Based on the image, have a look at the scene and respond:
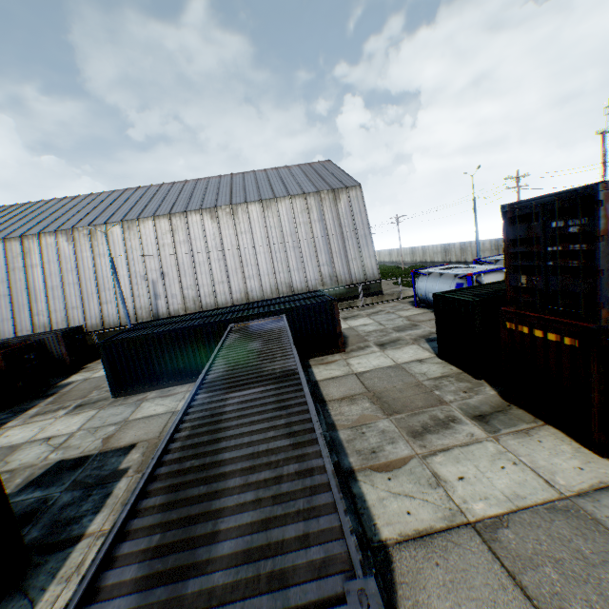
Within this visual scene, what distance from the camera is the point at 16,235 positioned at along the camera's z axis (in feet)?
90.9

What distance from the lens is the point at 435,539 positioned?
223 inches

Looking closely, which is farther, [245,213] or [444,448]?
[245,213]

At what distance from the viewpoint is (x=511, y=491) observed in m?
6.38

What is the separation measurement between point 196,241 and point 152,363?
1609 centimetres

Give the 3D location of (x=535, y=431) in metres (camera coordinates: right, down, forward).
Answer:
(6.09, 3.35, 8.03)

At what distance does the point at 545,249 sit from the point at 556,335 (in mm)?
2118

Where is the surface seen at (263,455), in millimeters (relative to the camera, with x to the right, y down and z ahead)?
(-586, 2134, 4309)

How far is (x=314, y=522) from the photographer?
3066 millimetres

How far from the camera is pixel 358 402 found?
36.2 ft

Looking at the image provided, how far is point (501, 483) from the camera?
661cm

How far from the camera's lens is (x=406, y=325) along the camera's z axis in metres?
19.6

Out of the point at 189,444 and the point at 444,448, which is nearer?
the point at 189,444

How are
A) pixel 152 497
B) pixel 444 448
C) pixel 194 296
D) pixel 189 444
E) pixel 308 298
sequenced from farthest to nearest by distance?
pixel 194 296 > pixel 308 298 > pixel 444 448 > pixel 189 444 > pixel 152 497

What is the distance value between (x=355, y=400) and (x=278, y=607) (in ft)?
30.2

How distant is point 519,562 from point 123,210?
36.5 metres

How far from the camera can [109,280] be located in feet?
91.1

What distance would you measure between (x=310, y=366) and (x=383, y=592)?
10.6m

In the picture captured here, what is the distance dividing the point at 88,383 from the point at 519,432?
21.9 metres

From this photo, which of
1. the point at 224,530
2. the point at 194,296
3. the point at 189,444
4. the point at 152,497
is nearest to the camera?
the point at 224,530

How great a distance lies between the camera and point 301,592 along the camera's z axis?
8.05ft

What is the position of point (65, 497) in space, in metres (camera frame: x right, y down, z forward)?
(-6.76, 5.44, 8.60)

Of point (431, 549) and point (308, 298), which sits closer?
point (431, 549)
